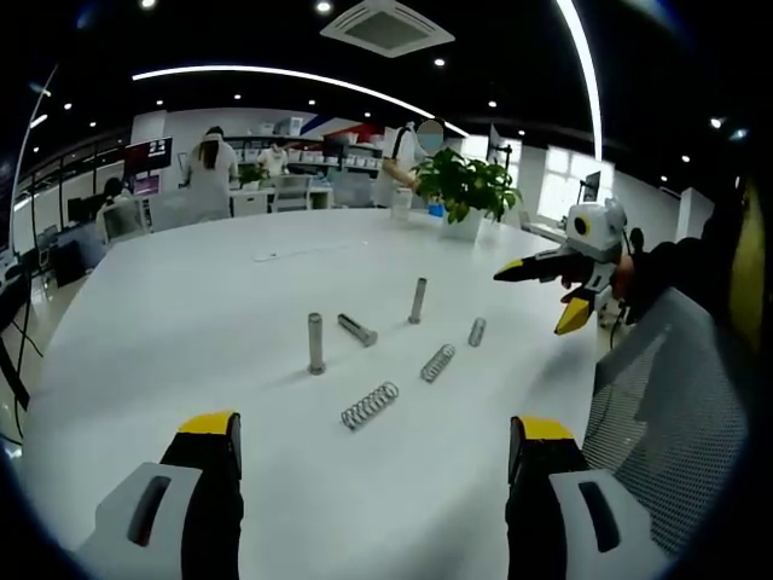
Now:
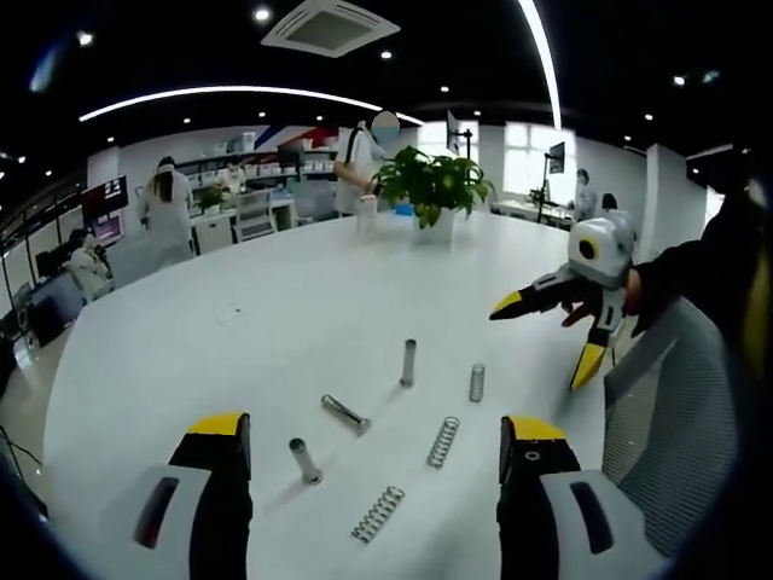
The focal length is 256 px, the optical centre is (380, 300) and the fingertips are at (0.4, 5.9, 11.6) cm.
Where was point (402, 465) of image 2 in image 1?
[398, 373]
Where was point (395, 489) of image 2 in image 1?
[391, 386]
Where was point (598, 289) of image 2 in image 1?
[590, 262]
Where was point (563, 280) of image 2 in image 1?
[561, 255]
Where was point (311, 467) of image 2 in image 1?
[319, 357]
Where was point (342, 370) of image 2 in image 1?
[359, 304]
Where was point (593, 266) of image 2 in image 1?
[587, 242]
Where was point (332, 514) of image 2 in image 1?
[327, 400]
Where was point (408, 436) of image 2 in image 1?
[408, 355]
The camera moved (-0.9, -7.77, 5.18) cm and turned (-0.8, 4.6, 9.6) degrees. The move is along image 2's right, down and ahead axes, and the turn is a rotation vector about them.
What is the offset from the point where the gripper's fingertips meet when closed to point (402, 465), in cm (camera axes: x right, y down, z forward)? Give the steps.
In image 1: (398, 373)
Lens distortion: too large to triangulate
Depth by eye ≈ 18.8 cm
Right of the camera ≈ 2.0 cm
Down from the camera ≈ 14.3 cm
From the fingertips = (right, down, depth) − fingertips = (2.0, 14.3, 18.8) − (0.4, 5.9, 11.6) = (1.6, 8.4, 7.2) cm
Would the fingertips close on that exact spot? no
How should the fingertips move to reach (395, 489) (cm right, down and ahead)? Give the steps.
In image 1: (391, 386)
Lens distortion: too large to triangulate
Depth by eye ≈ 16.6 cm
Right of the camera ≈ 1.2 cm
Down from the camera ≈ 15.4 cm
From the fingertips = (right, down, depth) − fingertips = (1.2, 15.4, 16.6) − (0.4, 5.9, 11.6) = (0.8, 9.5, 5.0) cm
Would the fingertips close on that exact spot? no
